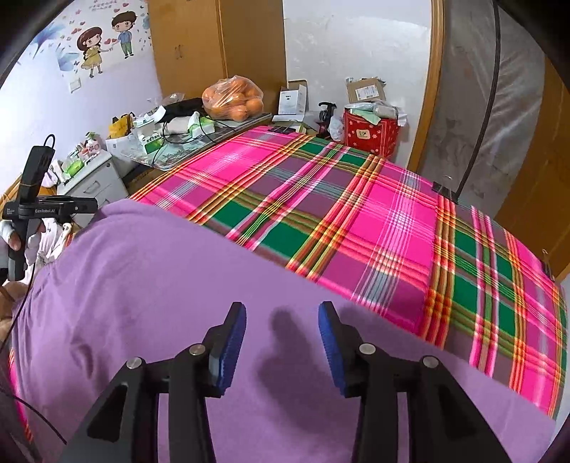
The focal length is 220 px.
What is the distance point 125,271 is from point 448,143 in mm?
1783

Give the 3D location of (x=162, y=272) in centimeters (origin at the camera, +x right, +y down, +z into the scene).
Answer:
(-11.7, 2.2, 19.0)

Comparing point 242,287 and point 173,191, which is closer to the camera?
point 242,287

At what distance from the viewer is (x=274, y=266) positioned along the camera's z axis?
0.613 ft

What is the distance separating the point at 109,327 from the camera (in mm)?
146

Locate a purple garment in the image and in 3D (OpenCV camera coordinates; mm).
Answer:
(170,285), at (-103, 33, 181)

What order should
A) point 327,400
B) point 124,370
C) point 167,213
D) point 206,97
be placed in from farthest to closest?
point 206,97 > point 167,213 > point 327,400 > point 124,370

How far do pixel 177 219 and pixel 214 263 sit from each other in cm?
8.3

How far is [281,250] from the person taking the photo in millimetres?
209

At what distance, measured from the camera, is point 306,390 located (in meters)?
0.125

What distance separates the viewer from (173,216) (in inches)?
9.14

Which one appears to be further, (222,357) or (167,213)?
(167,213)

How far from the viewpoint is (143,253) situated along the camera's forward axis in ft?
0.673

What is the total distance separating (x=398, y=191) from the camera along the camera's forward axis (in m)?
0.265

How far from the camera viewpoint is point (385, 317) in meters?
0.160

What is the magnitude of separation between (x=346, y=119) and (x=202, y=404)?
4.295ft

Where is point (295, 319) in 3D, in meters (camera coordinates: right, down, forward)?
(0.010, 0.052, 0.158)

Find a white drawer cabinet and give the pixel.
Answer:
(96, 182)

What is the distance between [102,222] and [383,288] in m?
0.373
